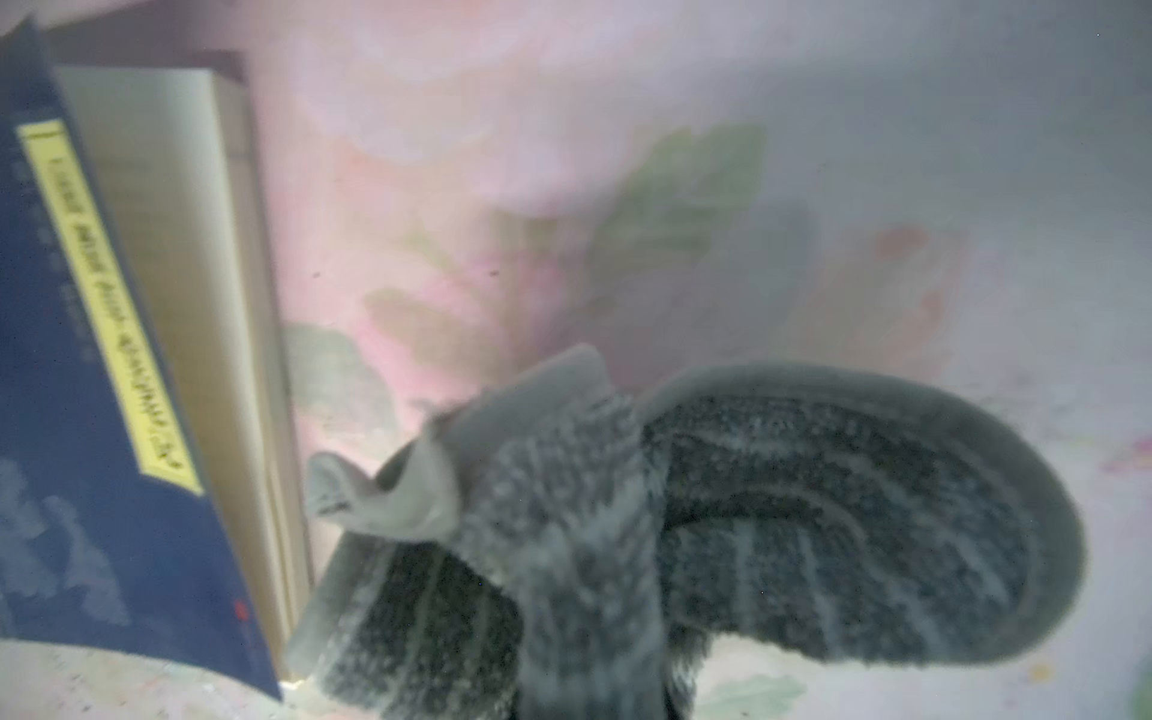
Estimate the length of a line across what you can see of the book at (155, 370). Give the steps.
Real size ≈ 18.5 cm
Edge pixels: (155, 657), (156, 69)
Apparent size = √((156 - 155)² + (657 - 69)²) = 588 px
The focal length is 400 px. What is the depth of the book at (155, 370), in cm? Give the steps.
Distance = focal length · real size / apparent size = 400 · 18.5 / 588 = 12.6 cm
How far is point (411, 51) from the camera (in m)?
0.106
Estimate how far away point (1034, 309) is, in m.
0.107
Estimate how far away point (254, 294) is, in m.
0.121
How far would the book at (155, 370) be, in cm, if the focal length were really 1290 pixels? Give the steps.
Distance = focal length · real size / apparent size = 1290 · 18.5 / 588 = 40.6 cm
